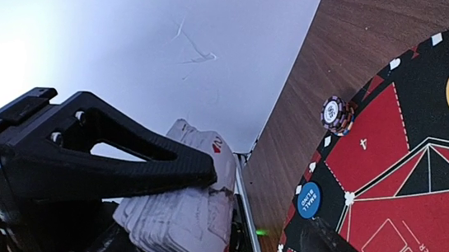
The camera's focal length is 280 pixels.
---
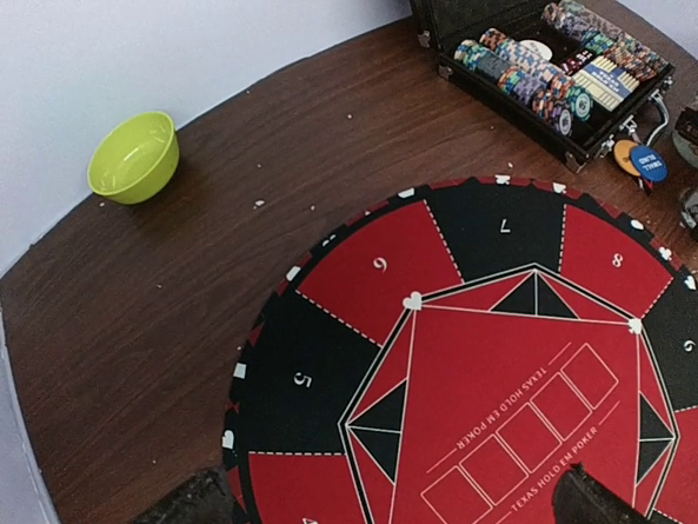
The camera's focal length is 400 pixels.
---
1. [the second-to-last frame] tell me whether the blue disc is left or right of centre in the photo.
Right
